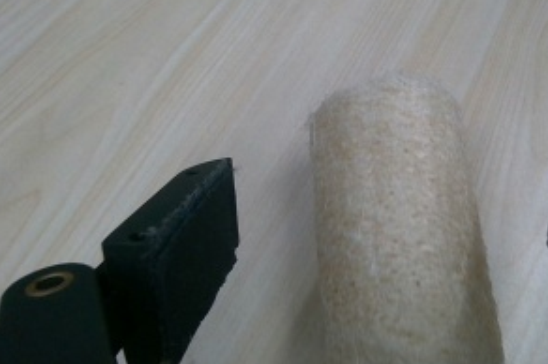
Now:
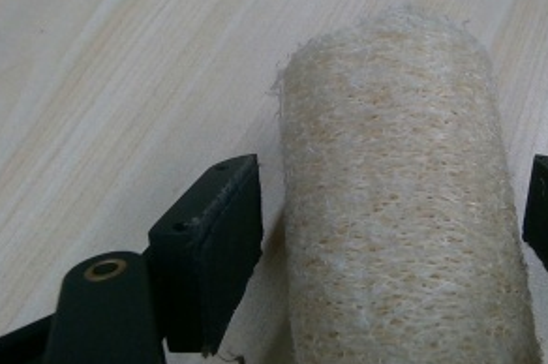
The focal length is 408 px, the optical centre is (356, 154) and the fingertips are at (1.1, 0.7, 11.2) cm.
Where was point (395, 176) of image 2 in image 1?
[392, 181]
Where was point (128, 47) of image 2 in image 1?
[187, 95]
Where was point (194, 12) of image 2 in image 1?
[237, 68]
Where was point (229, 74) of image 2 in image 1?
[266, 115]
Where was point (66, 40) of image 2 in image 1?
[140, 89]
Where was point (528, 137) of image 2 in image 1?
[495, 162]
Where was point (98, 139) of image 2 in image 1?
[165, 165]
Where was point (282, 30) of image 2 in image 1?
[305, 83]
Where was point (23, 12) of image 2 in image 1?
[107, 68]
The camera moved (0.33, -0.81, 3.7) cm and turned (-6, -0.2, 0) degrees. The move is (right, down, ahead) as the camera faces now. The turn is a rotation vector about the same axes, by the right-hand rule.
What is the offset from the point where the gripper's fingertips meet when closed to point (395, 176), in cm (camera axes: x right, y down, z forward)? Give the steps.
Same point in image 1: (392, 181)
Lens distortion: small
Without the rotation = (392, 181) rotated by (6, 0.2, 0) degrees = (393, 138)
Shift in y = 138 - 176 = -38 px
Pixels from centre = 138 - 154 = -16 px
Depth = (focal length × move down - pixels from centre × move ahead) / shift = (408 × (-0.81) - (-16) × 3.7) / (-38) = (-330.48 - (-59.2)) / (-38) = -271.28 / (-38) = 7.1 cm
Right of the camera = (x - centre x) × depth / focal length = (395 - 356) × 7.1 / 408 = 0.7 cm
Down from the camera = (y - centre y) × depth / focal length = (176 - 154) × 7.1 / 408 = 0.4 cm
From the fingertips = (right, down, depth) - fingertips = (0.7, 0.4, 7.1) - (1.1, 0.7, 11.2) = (-0.4, -0.3, -4.1) cm
Between the fingers? maybe
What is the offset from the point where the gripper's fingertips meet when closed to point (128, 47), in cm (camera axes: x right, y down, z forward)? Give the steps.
Same point in image 1: (187, 95)
Lens distortion: small
Without the rotation = (187, 95) rotated by (6, 0.2, 0) degrees = (185, 51)
Shift in x = 185 - 128 = 57 px
Pixels from centre = 185 - 356 = -171 px
Depth = (focal length × move right - pixels from centre × move ahead) / shift = (408 × 0.33 - (-171) × 3.7) / 57 = (134.64 - (-632.7)) / 57 = 767.34 / 57 = 13.5 cm
Right of the camera = (x - centre x) × depth / focal length = (128 - 356) × 13.5 / 408 = -7.5 cm
Down from the camera = (y - centre y) × depth / focal length = (47 - 154) × 13.5 / 408 = -3.5 cm
From the fingertips = (right, down, depth) - fingertips = (-7.5, -3.5, 13.5) - (1.1, 0.7, 11.2) = (-8.6, -4.2, 2.3) cm
Between the fingers? no
